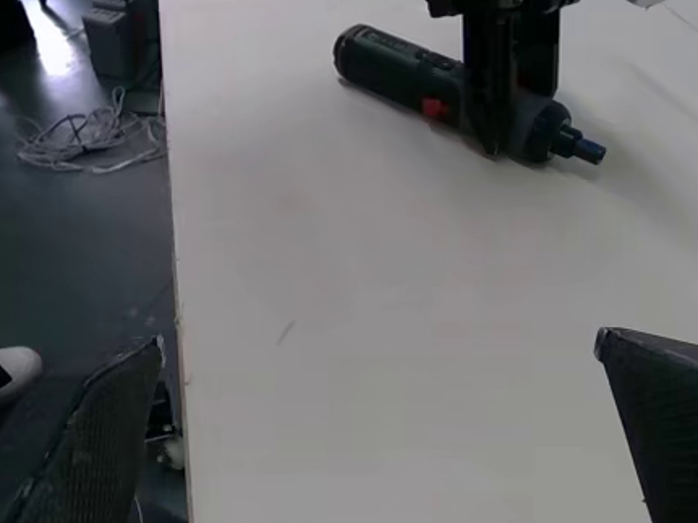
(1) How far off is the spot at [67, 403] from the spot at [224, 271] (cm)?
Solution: approx. 21.4 cm
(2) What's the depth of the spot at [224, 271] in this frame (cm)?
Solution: approx. 28.4 cm
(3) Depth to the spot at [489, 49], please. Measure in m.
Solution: approx. 0.331 m
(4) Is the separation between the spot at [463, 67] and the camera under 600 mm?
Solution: yes
